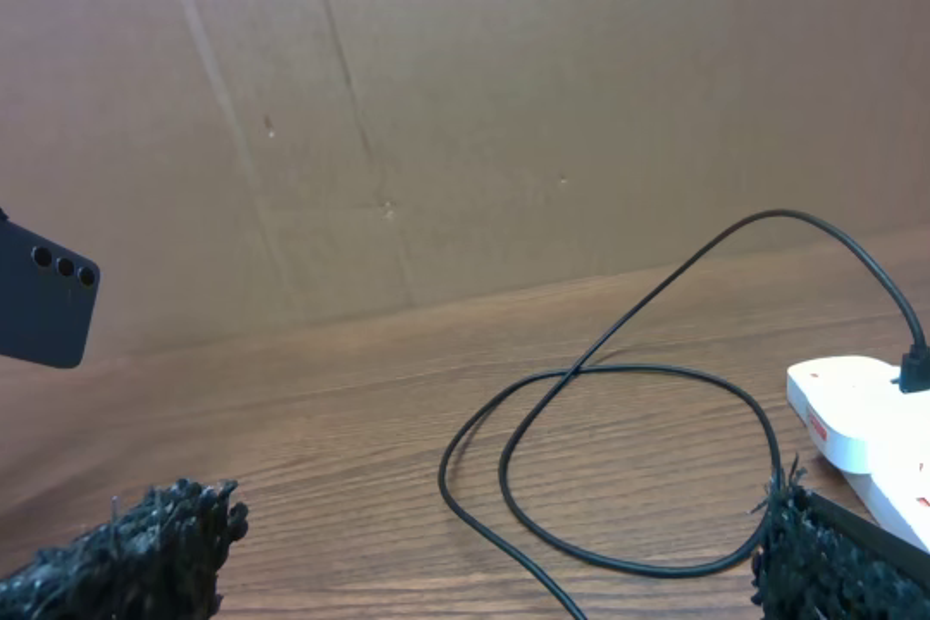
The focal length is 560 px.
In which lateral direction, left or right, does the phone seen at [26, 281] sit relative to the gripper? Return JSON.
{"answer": "left"}
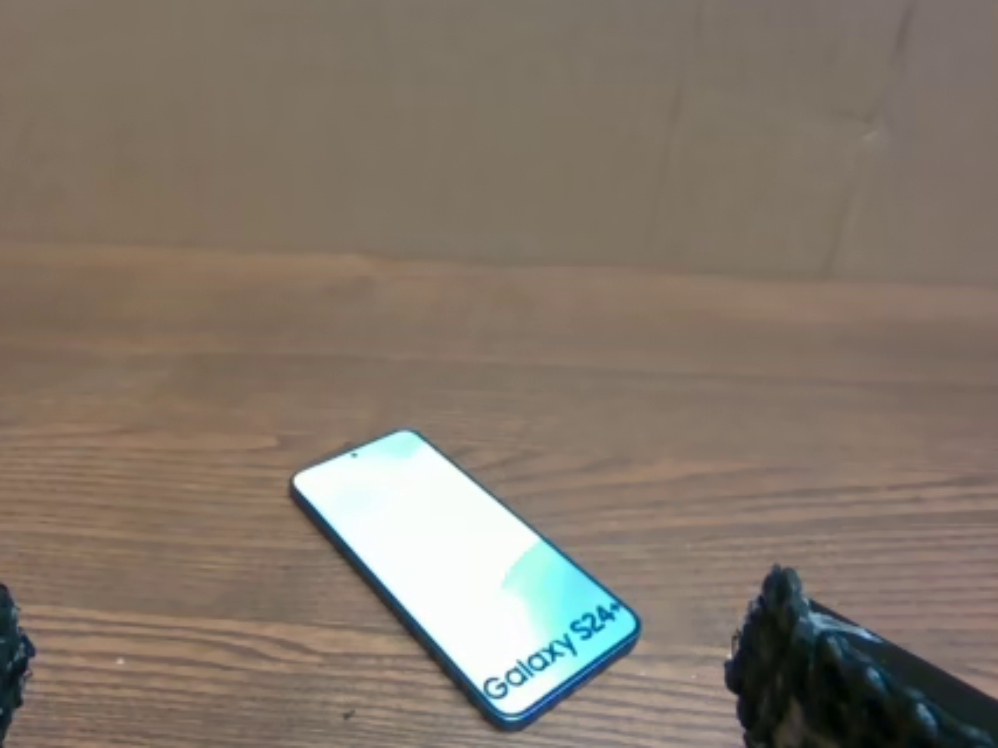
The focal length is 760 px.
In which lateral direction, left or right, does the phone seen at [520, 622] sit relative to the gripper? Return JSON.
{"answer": "right"}
